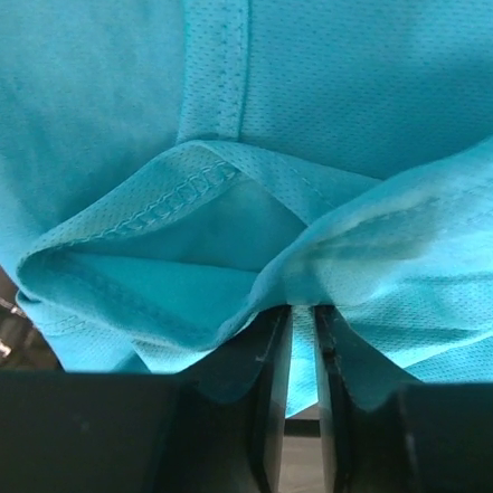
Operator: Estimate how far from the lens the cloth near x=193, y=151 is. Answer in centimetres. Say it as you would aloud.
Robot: Eleven centimetres.
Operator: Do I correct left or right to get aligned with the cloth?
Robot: Left.
